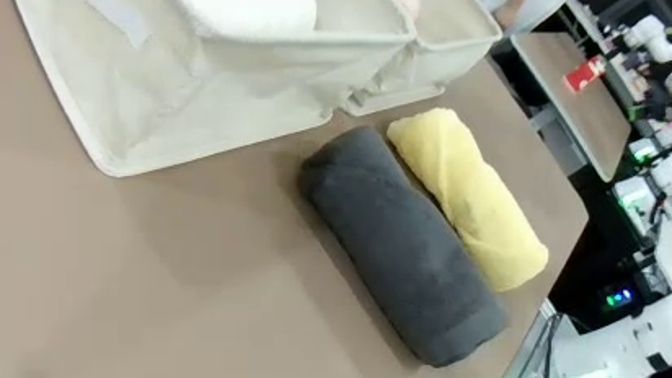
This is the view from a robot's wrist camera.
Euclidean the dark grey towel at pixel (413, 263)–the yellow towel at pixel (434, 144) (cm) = 20.0
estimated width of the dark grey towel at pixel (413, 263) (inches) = 3.3
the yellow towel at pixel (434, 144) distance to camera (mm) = 620
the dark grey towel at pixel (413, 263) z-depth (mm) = 466
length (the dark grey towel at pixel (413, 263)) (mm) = 204
